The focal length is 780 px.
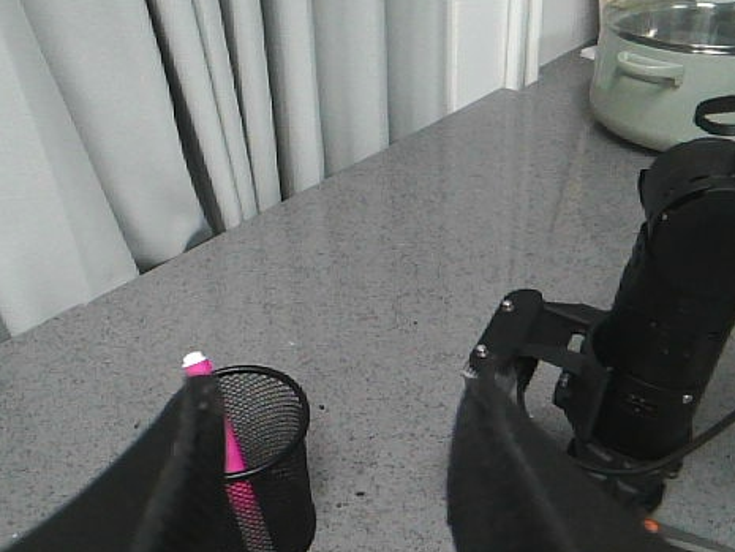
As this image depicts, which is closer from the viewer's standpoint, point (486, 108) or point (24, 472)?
point (24, 472)

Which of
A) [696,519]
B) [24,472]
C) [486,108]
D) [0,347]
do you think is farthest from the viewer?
[486,108]

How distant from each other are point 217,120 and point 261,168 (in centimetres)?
9.4

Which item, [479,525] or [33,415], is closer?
[479,525]

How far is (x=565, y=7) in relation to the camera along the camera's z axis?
3.693ft

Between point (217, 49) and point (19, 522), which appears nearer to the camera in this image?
point (19, 522)

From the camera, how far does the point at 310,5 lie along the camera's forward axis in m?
0.786

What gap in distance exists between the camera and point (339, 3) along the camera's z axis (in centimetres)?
83.0

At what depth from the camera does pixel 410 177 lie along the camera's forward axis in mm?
884

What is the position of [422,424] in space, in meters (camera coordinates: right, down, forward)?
(0.040, 0.107, 0.580)

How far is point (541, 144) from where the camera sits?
0.935 metres

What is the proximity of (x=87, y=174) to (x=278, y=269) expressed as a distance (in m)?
0.195

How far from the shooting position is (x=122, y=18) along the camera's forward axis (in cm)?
65.9

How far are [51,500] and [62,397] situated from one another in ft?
0.328

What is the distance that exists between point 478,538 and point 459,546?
0.011 m

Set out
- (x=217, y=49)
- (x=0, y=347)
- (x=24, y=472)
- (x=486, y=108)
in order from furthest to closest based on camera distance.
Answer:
1. (x=486, y=108)
2. (x=217, y=49)
3. (x=0, y=347)
4. (x=24, y=472)

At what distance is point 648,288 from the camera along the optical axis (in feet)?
1.225

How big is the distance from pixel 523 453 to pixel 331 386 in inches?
20.83

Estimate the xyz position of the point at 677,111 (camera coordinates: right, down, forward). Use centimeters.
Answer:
(33.3, -17.8, 84.3)

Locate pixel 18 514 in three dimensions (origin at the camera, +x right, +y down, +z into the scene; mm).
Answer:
(-231, 157, 528)

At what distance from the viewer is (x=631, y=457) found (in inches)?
16.73

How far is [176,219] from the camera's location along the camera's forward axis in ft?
2.639

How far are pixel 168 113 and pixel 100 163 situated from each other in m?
0.080
